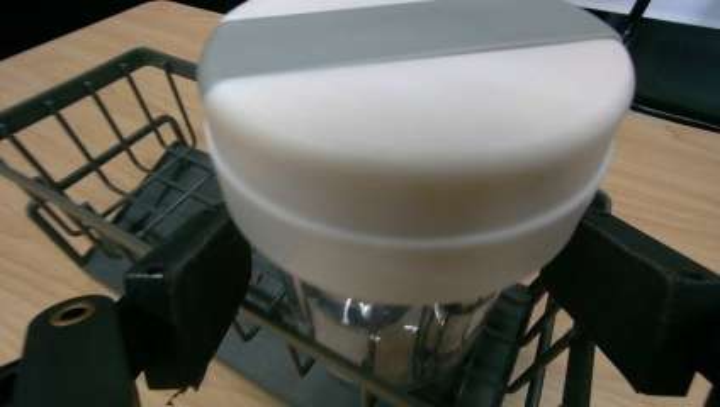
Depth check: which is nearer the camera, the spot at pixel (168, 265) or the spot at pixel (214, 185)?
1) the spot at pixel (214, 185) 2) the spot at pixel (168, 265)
2

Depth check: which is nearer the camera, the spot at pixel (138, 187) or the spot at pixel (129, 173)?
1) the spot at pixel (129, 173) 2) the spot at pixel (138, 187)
2

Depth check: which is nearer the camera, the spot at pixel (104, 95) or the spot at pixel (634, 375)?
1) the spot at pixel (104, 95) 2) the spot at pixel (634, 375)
2

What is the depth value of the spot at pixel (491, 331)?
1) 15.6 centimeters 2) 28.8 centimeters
1

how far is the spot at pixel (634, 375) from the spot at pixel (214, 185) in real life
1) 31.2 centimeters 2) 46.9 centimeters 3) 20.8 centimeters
3

